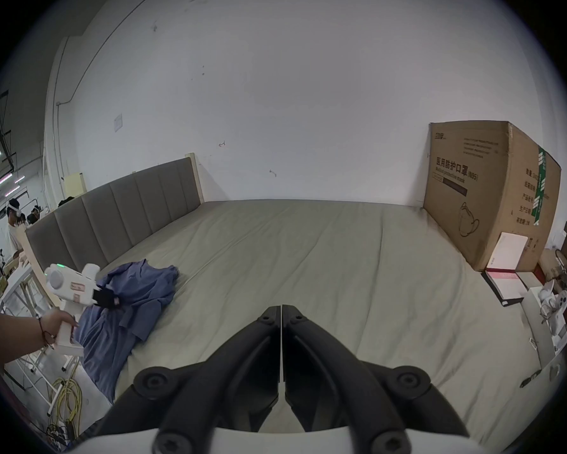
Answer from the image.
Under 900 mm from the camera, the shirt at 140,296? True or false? true
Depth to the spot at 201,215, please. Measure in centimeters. 101.1 cm
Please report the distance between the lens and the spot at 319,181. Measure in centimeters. 102.0 cm
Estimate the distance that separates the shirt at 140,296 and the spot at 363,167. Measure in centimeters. 115.4 cm
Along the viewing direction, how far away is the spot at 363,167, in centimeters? 91.2 cm
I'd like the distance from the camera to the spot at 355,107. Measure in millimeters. 778 mm
